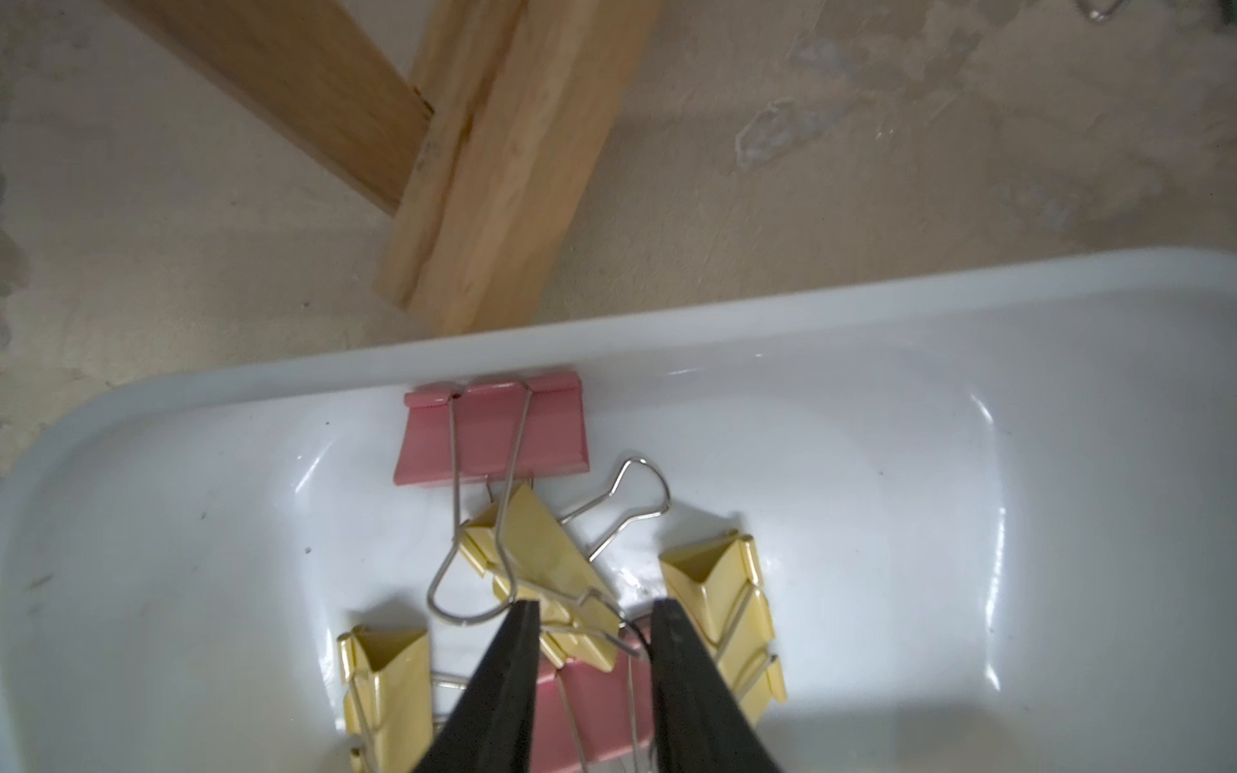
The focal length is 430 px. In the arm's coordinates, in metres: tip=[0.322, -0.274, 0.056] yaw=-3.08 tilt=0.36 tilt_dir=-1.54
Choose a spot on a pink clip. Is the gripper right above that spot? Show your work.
Pink clip: pixel (487, 406)
Where the gripper would land: (597, 539)
Error right in the image ≈ -0.031 m
Error up in the image ≈ 0.039 m
Image right, in the arm's axes = (cos(yaw), sin(yaw)) = (cos(-3.08), sin(-3.08)) = (-0.998, -0.062)
Image up, in the arm's axes = (-sin(yaw), cos(yaw)) = (0.062, -0.998)
Move = error right × image right + error up × image up = -0.031 × (-0.998, -0.062) + 0.039 × (0.062, -0.998) = (0.033, -0.037) m
Goal = tip + move = (0.322, -0.274) + (0.033, -0.037) = (0.355, -0.311) m
Length of the move = √(0.033² + (-0.037)²) = 0.050 m
Lined up (within 0.02 m)? 0.050 ≥ 0.02, so no
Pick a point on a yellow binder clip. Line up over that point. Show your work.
Yellow binder clip: pixel (710, 572)
Where the gripper would land: (597, 539)
Error right in the image ≈ 0.031 m
Error up in the image ≈ -0.004 m
Image right, in the arm's axes = (cos(yaw), sin(yaw)) = (cos(-3.08), sin(-3.08)) = (-0.998, -0.062)
Image up, in the arm's axes = (-sin(yaw), cos(yaw)) = (0.062, -0.998)
Move = error right × image right + error up × image up = 0.031 × (-0.998, -0.062) + (-0.004) × (0.062, -0.998) = (-0.031, 0.002) m
Goal = tip + move = (0.322, -0.274) + (-0.031, 0.002) = (0.291, -0.272) m
Length of the move = √((-0.031)² + 0.002²) = 0.031 m
Already lined up (within 0.02 m)? 0.031 ≥ 0.02, so no
